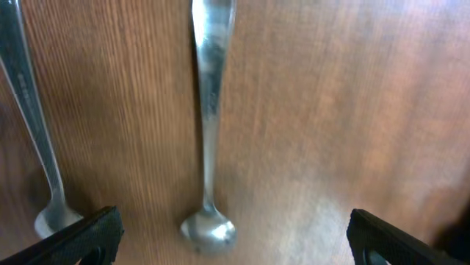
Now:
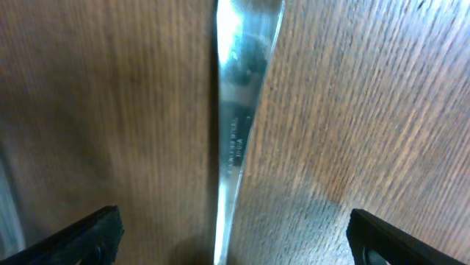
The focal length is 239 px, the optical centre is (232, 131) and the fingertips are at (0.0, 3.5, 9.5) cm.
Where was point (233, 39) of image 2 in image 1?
[204, 27]
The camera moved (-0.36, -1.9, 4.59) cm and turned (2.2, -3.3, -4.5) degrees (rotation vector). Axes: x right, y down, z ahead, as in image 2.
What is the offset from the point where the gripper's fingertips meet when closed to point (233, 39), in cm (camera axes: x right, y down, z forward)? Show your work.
Match in image 1: (204, 27)
Lens distortion: small
Without the rotation = (204, 27) rotated by (-2.2, 3.3, 4.5) degrees = (226, 37)
Parallax in x = 226 − 233 = -7 px, too small to triangulate
Depth ≈ 7.7 cm
Right of the camera = (x − centre x) × depth / focal length = (233 − 232) × 7.7 / 239 = 0.0 cm
Down from the camera = (y − centre y) × depth / focal length = (39 − 131) × 7.7 / 239 = -3.0 cm
Offset = (right, down, depth) − fingertips = (0.0, -3.0, 7.7) − (0.0, 3.5, 9.5) = (0.0, -6.5, -1.8) cm
If I closed now, would that point be between the fingertips? no
